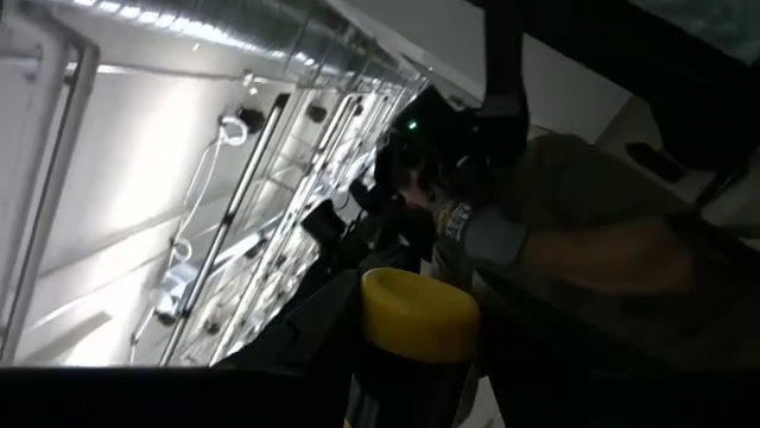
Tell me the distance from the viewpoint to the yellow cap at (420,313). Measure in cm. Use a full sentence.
From the lens, the yellow cap at (420,313) is about 8.7 cm away.
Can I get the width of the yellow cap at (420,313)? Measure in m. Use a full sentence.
For the yellow cap at (420,313), the width is 0.027 m.
